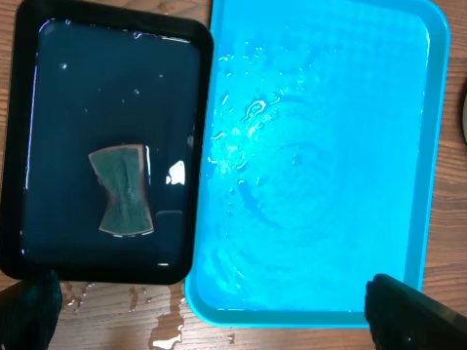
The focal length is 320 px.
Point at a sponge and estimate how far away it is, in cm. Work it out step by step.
Pixel: (123, 189)
Edges: (115, 146), (126, 235)
Span in the image = sqrt((126 - 115)**2 + (235 - 146)**2) = 90 px
True span ~ 9.2 cm
Depth = focal length * true span / span in the image = 320 * 9.2 / 90 = 32.7 cm
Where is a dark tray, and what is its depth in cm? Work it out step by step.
Pixel: (49, 97)
Edges: (5, 136), (201, 152)
Span in the image = sqrt((201 - 5)**2 + (152 - 136)**2) = 197 px
True span ~ 19.1 cm
Depth = focal length * true span / span in the image = 320 * 19.1 / 197 = 31.0 cm
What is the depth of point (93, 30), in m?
0.331
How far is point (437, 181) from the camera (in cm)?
42.0
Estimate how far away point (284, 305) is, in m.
0.385
